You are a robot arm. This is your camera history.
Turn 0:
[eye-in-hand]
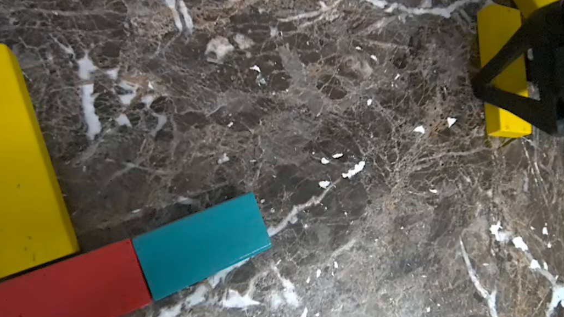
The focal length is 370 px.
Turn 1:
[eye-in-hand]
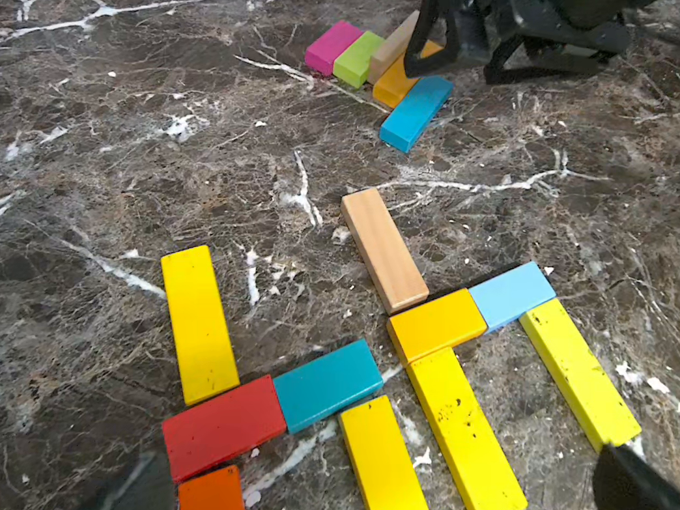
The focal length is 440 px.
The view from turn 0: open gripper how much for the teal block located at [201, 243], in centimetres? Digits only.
2.9
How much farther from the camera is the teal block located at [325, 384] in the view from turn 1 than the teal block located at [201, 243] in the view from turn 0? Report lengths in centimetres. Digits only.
7.6
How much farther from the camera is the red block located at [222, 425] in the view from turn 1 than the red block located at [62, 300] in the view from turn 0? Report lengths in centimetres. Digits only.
8.0
